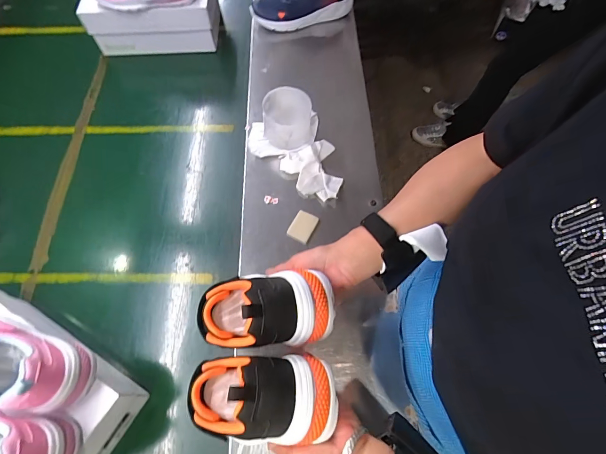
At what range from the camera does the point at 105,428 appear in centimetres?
43.2

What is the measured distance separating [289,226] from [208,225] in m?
0.163

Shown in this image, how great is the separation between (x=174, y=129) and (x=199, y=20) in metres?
0.274

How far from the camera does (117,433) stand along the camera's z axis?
0.480 m

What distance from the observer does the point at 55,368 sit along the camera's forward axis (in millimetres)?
378

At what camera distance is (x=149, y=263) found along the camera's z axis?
0.620 m

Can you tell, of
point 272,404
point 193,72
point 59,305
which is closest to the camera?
point 272,404

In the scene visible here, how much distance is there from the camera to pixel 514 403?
0.773ft

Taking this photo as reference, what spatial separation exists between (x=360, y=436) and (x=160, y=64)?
933 mm

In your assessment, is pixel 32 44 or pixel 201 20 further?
pixel 32 44

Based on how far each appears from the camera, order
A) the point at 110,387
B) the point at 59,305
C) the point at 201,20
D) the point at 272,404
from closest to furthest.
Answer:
the point at 272,404
the point at 110,387
the point at 59,305
the point at 201,20

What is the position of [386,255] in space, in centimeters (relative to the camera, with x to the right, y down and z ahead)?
(9.3, 3.2, 37.9)

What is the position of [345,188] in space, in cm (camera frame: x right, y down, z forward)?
(8.3, -7.5, 65.8)

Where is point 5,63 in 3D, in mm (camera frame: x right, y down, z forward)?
(-799, -440, 912)

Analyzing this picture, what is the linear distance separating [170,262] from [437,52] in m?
1.787

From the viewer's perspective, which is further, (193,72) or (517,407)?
(193,72)

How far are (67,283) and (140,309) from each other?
5.79 inches

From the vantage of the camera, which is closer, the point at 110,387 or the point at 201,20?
the point at 110,387

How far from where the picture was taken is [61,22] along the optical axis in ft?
3.077

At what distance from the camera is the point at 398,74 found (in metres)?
1.806

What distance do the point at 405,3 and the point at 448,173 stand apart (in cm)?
155.3

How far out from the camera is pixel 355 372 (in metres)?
0.516

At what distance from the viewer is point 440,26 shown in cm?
167.4
